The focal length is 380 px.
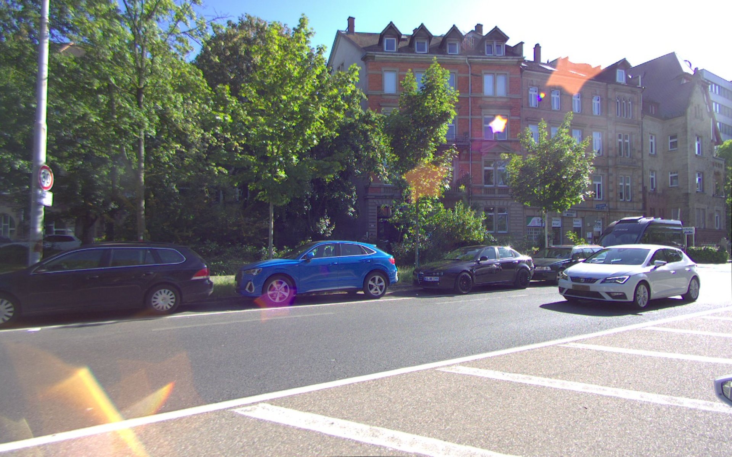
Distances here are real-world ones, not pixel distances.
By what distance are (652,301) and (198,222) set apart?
53.3ft

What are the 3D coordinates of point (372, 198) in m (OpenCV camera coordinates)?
(0.31, -2.62, 31.16)

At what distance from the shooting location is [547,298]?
900 cm

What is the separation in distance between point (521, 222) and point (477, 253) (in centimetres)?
2255

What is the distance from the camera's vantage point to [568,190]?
58.0 feet

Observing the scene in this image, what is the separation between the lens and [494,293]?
982 cm

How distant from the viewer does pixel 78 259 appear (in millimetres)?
7184

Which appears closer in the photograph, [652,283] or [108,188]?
[652,283]

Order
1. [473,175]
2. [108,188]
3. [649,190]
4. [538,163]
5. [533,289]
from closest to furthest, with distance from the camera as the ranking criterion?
[533,289], [108,188], [538,163], [473,175], [649,190]

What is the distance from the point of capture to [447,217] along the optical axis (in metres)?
19.6

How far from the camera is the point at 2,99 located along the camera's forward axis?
40.1ft

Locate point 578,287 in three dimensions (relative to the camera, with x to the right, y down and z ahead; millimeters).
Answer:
(5252, 1354, 9421)

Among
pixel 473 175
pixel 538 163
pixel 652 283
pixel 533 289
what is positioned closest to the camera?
pixel 652 283

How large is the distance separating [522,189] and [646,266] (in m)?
10.3

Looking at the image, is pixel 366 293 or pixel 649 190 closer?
pixel 366 293

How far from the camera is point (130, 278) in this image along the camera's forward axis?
25.0 feet

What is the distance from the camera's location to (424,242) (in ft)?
62.0

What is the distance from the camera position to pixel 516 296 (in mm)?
9373

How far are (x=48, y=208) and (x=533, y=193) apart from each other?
21160 mm

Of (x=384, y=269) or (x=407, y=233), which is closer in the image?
(x=384, y=269)

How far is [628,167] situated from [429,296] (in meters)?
35.7

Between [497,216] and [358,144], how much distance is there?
63.4ft

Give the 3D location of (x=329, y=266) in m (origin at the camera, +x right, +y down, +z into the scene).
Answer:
(-1.03, 0.87, 9.76)
